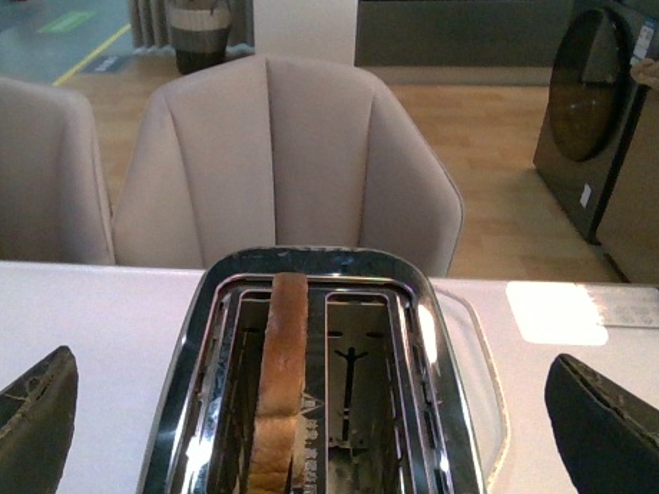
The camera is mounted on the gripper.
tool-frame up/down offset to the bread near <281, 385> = 11.2 cm down
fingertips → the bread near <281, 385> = 15.8 cm
